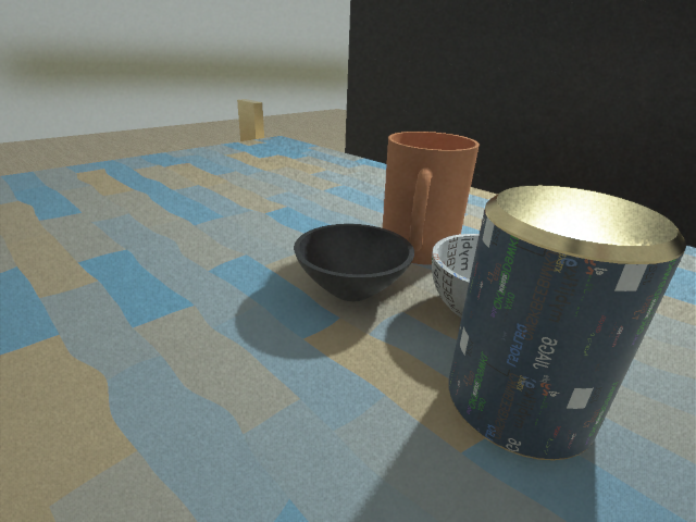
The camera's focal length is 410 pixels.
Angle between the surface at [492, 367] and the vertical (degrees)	0 degrees
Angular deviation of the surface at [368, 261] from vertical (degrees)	42 degrees
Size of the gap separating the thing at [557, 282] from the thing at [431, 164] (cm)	9.1 cm
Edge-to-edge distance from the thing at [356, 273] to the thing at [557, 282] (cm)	5.9 cm
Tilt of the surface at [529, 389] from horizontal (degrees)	90 degrees
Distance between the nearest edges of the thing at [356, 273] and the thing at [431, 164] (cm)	0.4 cm
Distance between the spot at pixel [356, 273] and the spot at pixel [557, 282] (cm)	19.1 cm
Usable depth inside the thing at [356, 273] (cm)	3.4 cm
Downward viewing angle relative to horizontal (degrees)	28 degrees
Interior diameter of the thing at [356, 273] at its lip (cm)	7.9 cm
